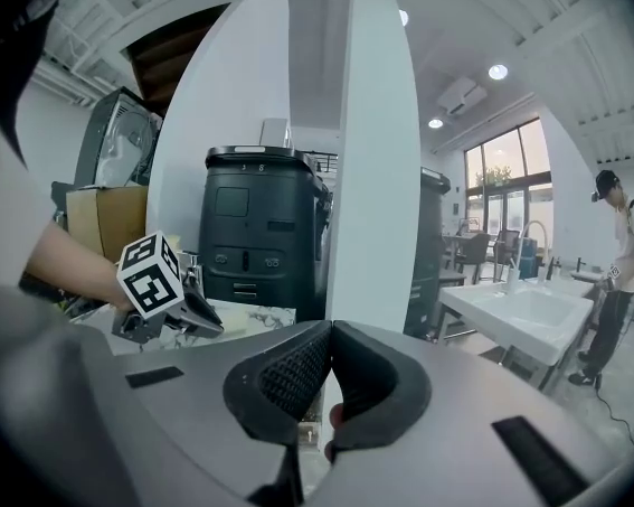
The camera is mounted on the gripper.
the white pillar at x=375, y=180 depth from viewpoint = 36.8 centimetres
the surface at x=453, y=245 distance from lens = 197.9 centimetres
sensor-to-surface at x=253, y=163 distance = 66.0 centimetres
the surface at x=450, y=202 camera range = 422.9 centimetres
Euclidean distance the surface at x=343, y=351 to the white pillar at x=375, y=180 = 38.0 centimetres
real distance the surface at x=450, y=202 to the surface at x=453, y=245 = 349.1 centimetres
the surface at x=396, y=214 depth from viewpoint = 38.1 centimetres
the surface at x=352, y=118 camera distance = 34.1 centimetres
